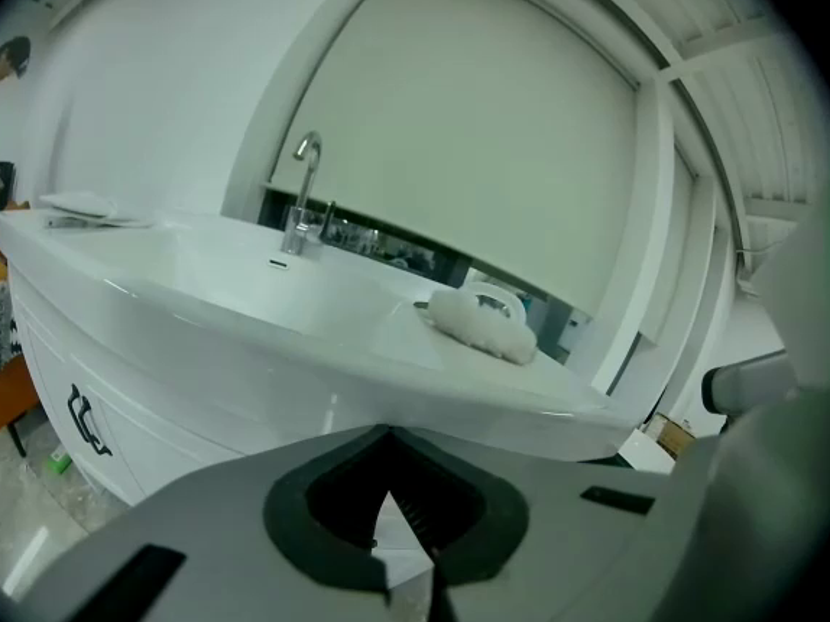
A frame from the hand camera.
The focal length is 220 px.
The white towel less wide than 0.15 m? True or false? True.
which is nearer, the white towel or the tap The white towel.
